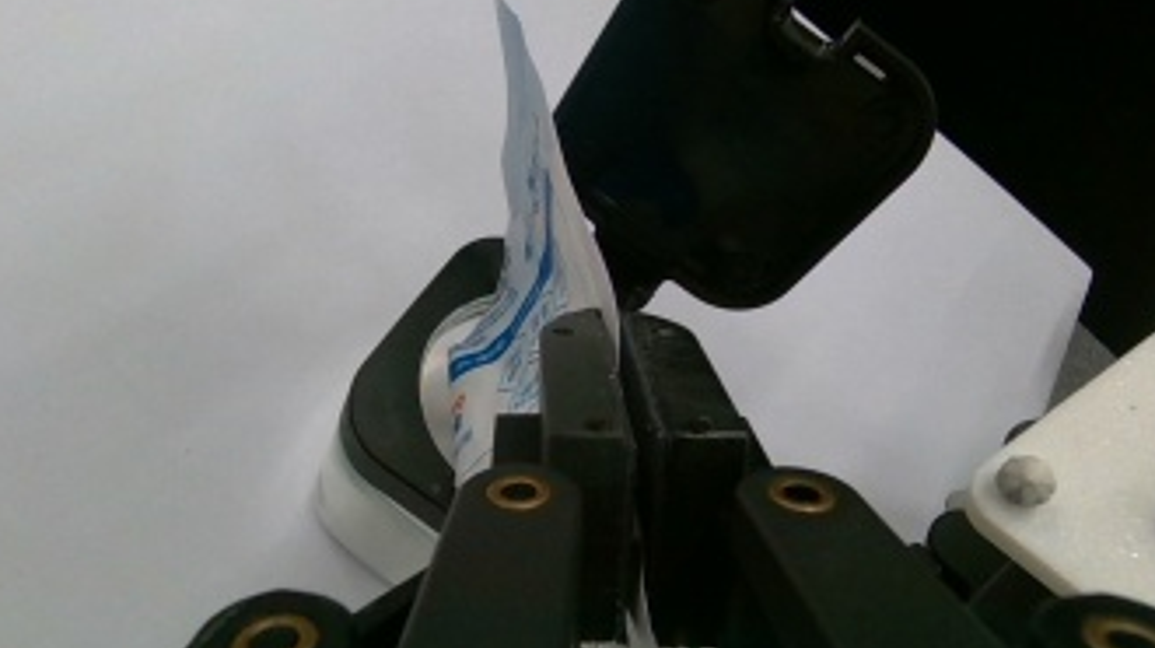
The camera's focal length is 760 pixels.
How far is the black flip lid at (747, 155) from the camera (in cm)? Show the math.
Actual size ~ 7.2 cm
Endpoints: (599, 36), (845, 233)
Size in pixels = sqrt((845 - 599)**2 + (233 - 36)**2) = 315 px
Depth = focal length * actual size / size in pixels = 760 * 7.2 / 315 = 17.4 cm
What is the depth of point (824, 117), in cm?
16.2
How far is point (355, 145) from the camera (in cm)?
29.6
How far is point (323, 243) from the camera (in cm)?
27.2
